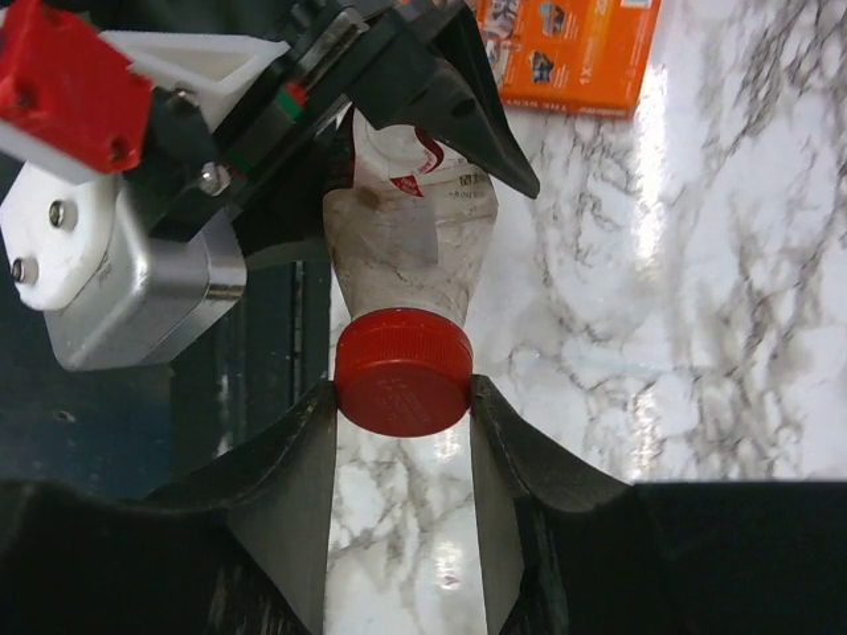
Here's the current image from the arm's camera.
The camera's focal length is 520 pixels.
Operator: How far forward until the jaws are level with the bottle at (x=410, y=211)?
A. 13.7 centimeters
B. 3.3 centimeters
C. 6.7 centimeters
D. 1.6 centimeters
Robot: C
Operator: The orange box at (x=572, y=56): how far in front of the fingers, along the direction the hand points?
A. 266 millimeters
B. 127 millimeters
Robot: A
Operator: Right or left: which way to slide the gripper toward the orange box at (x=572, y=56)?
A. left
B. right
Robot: B
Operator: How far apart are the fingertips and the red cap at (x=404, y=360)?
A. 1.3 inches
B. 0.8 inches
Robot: B
